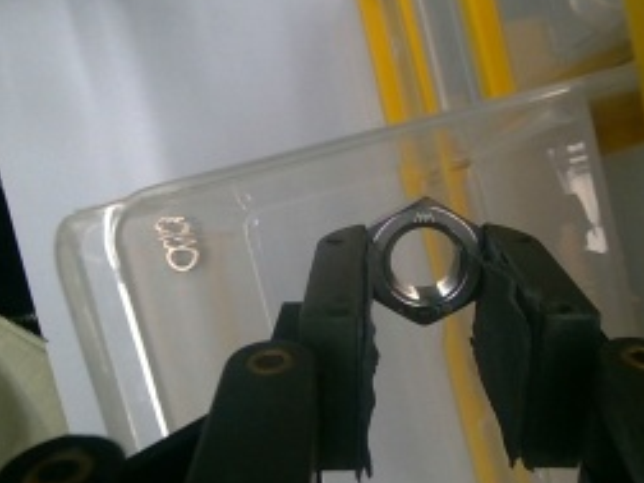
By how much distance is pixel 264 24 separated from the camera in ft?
1.204

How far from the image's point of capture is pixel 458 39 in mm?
167

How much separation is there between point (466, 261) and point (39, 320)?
1.134 feet

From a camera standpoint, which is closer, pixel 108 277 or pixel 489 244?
pixel 489 244

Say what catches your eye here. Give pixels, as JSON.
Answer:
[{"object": "clear drawer", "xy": [256, 300]}, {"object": "silver hex nut", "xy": [392, 241]}]

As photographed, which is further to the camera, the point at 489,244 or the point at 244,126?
the point at 244,126

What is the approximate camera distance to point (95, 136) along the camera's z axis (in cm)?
37.5

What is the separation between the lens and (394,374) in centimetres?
37.4

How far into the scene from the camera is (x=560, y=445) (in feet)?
0.255

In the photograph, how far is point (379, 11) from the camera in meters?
0.334

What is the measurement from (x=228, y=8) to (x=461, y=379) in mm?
287

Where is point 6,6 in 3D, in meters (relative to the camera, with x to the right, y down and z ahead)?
(-0.201, -0.151, 0.373)

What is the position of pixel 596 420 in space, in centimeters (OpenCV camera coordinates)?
(3.7, 2.4, 7.1)

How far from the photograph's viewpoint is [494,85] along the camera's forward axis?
15.4cm

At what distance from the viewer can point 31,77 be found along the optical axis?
37.4cm
